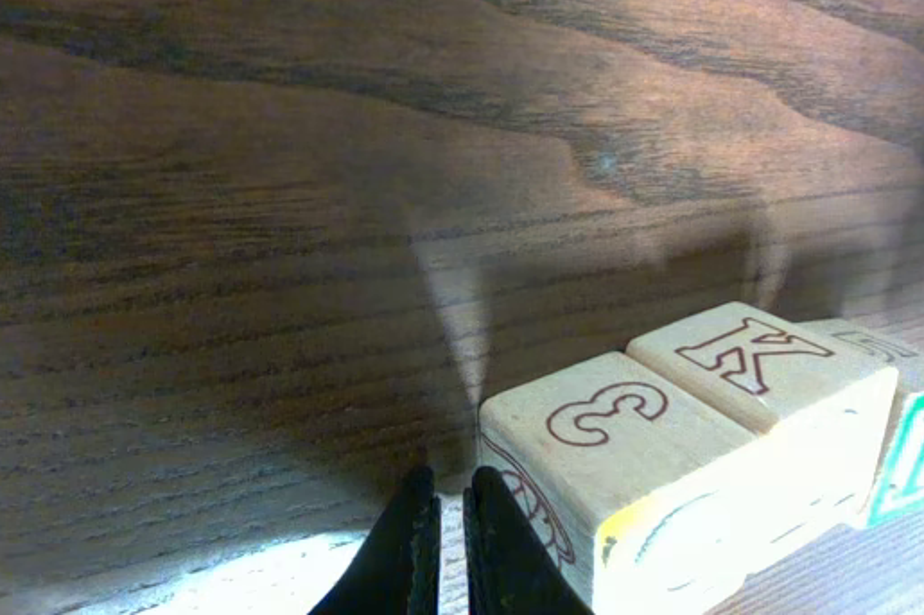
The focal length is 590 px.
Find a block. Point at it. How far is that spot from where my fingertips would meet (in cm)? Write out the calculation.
Where the fingertips would meet: at (441, 499), depth ≈ 9.5 cm
Block: at (799, 389), depth ≈ 8.8 cm
Ahead = object depth - fingertip depth = 8.8 - 9.5 = -0.7 cm
Right of the fingertips ≈ 5.5 cm
Down from the fingertips ≈ -1.9 cm
Straight-line distance = sqrt(ahead^2 + right^2 + down^2) = sqrt((-0.7)^2 + 5.5^2 + (-1.9)^2) = 5.9 cm
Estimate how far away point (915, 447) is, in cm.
10.4
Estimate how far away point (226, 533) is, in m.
0.08
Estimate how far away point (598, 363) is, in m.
0.10
